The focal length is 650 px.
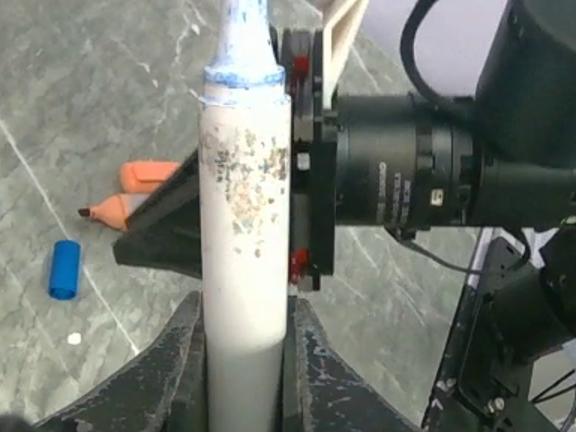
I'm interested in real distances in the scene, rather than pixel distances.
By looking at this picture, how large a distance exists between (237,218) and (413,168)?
0.166m

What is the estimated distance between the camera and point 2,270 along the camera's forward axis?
0.346 metres

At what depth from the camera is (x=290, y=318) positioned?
0.399ft

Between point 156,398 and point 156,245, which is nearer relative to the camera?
point 156,398

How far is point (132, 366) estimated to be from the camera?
0.323ft

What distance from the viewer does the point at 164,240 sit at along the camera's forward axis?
0.285 meters

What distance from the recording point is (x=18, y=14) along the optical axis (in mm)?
447

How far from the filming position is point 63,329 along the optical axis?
34.8cm

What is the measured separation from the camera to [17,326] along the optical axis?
335mm

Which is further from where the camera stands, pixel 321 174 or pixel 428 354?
pixel 428 354

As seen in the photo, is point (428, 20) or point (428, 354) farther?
point (428, 20)

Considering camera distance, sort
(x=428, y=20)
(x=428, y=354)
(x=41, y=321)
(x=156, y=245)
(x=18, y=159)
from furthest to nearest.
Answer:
(x=428, y=20)
(x=428, y=354)
(x=18, y=159)
(x=41, y=321)
(x=156, y=245)

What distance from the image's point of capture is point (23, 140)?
39.5cm

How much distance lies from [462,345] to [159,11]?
36.7 centimetres

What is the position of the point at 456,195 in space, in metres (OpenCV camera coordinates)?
(0.067, -0.008, 0.259)

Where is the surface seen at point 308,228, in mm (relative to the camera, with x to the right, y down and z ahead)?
(8, 5, 261)

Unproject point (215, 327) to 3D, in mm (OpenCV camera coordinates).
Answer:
(-12, 19, 108)

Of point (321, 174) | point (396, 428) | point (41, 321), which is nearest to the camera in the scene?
point (396, 428)

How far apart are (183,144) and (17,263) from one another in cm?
15.7

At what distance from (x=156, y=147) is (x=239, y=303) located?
1.193ft

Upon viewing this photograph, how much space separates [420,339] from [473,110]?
0.943ft

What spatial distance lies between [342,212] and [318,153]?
0.036m

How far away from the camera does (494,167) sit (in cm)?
25.1
